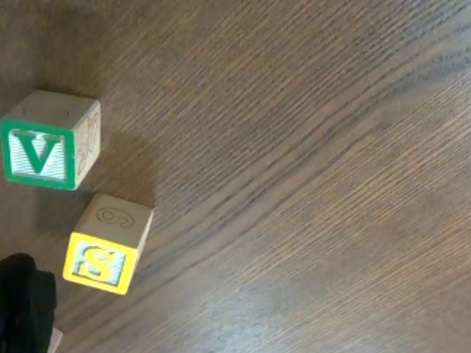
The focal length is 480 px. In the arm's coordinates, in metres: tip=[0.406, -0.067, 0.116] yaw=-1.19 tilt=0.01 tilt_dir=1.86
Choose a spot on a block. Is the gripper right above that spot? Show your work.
Block: pixel (51, 125)
Spot straight below the gripper: (278, 73)
Offset right in the image ≈ -0.090 m
Offset up in the image ≈ -0.013 m
Image right, in the arm's axes = (cos(yaw), sin(yaw)) = (cos(-1.19), sin(-1.19)) = (0.372, -0.928)
Image up, in the arm's axes = (-sin(yaw), cos(yaw)) = (0.928, 0.372)
Move = offset right × image right + offset up × image up = -0.090 × (0.372, -0.928) + (-0.013) × (0.928, 0.372) = (-0.046, 0.079) m
New position = tip + move = (0.406, -0.067) + (-0.046, 0.079) = (0.360, 0.012) m
Distance to move = √((-0.046)² + 0.079²) = 0.091 m
Lined up (within 0.02 m)? 0.091 ≥ 0.02, so no
